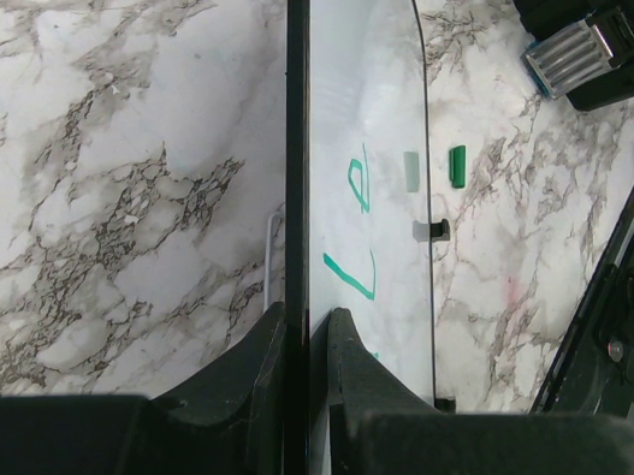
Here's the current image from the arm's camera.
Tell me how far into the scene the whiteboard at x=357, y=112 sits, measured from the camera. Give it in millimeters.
191 mm
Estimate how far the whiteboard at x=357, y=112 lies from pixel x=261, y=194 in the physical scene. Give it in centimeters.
17.6 cm
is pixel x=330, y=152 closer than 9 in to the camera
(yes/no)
yes
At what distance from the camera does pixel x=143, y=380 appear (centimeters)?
29.6 cm
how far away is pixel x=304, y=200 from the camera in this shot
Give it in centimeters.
13.1 cm
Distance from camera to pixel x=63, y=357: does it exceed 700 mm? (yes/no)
no
